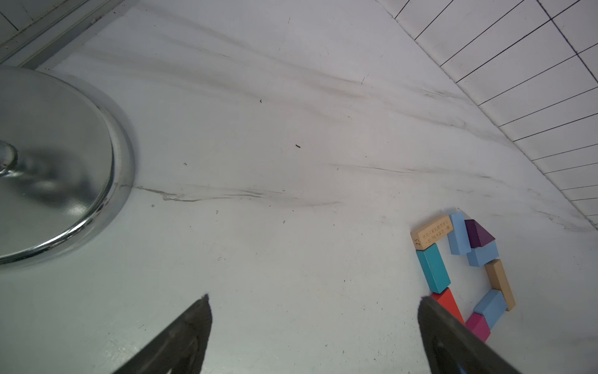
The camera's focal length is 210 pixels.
Q1. In this picture, how far from the camera is the heart at x=491, y=304? (Unit: meters) Leave out the unit.
A1. 0.33

Q2. Along the viewing direction, how far away is the spot at pixel x=197, y=253? (Unit: meters) Leave out the unit.
A2. 0.21

Q3. Is the spot at pixel x=207, y=30 or is the spot at pixel x=88, y=102 the farther one from the camera?
A3. spot at pixel x=207, y=30

Q4. Which has more distance from the camera: the spot at pixel x=308, y=163 or the spot at pixel x=525, y=103?
A4. spot at pixel x=525, y=103

Q5. Quick one: how much further out is the spot at pixel x=501, y=105 than the spot at pixel x=245, y=52? (Unit: meters) Leave out the unit.
A5. 0.17

